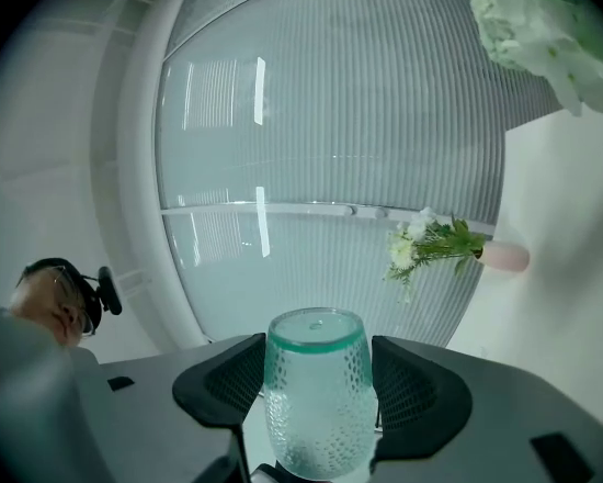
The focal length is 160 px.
Operator: is point <407, 277> nearer to camera compared to point <456, 335>
Robot: yes
Operator: In this picture, how far from the camera is point <387, 134>?
Robot: 16.0 in
Operator: Which is nearer to the camera, would you say: point <387, 319> or point <211, 315>?
Robot: point <387, 319>
